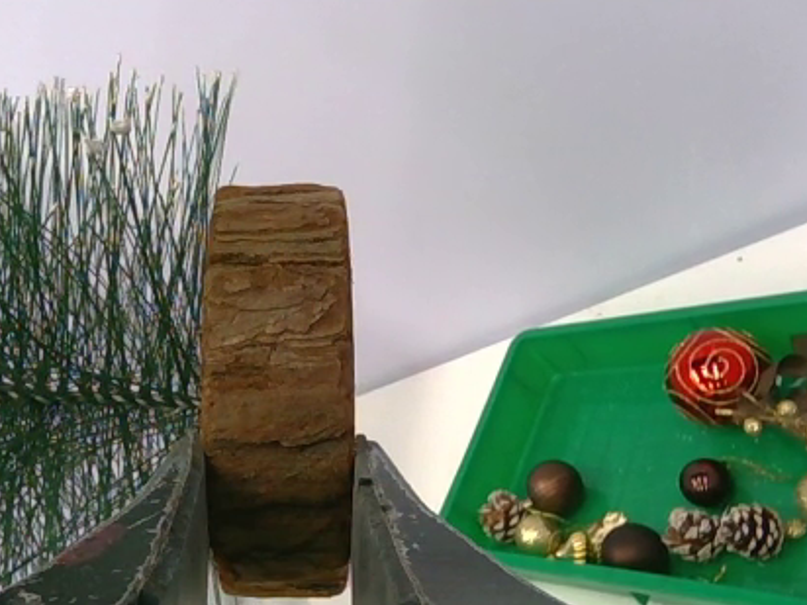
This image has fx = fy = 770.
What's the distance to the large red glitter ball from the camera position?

Approx. 569 millimeters

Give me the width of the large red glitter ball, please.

Approx. 58 millimeters

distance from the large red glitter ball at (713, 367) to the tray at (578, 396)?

Approx. 179 millimeters

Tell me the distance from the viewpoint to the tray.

Approx. 740 millimeters

